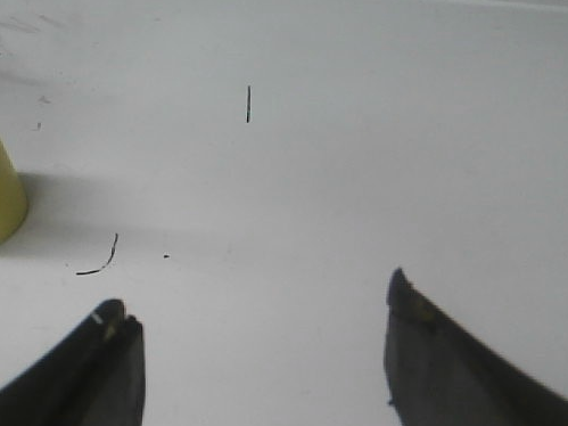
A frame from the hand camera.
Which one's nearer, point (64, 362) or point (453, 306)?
Point (64, 362).

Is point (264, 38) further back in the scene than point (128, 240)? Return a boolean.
True

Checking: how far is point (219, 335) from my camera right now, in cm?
34.8 cm.

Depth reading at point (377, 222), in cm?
40.3 cm.

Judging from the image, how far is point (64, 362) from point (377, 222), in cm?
33.4 cm.

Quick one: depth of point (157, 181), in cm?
39.6 cm.

